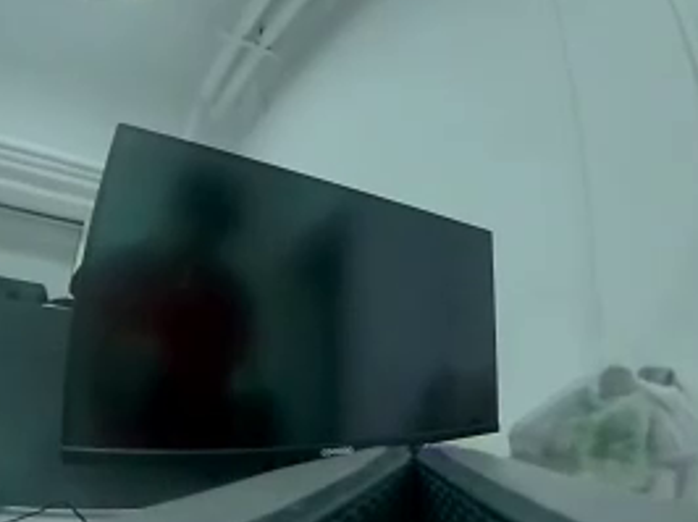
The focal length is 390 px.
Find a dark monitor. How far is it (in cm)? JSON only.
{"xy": [250, 305], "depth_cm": 44.7}
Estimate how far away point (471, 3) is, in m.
1.286
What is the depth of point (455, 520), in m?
0.082
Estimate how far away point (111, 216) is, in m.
0.369
